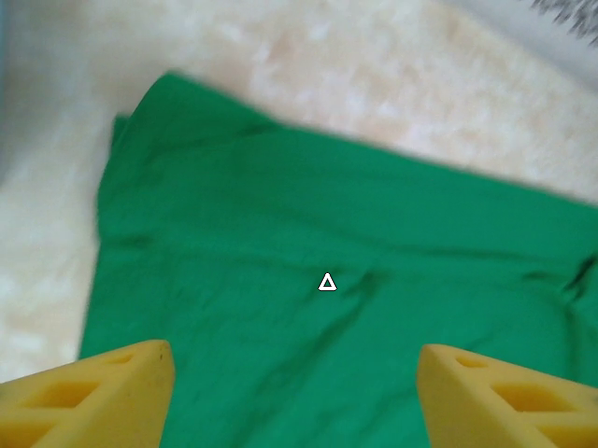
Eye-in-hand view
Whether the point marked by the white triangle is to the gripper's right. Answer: yes
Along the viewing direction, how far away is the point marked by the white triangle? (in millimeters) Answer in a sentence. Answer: The estimated depth of the point marked by the white triangle from the camera is 260 millimeters.
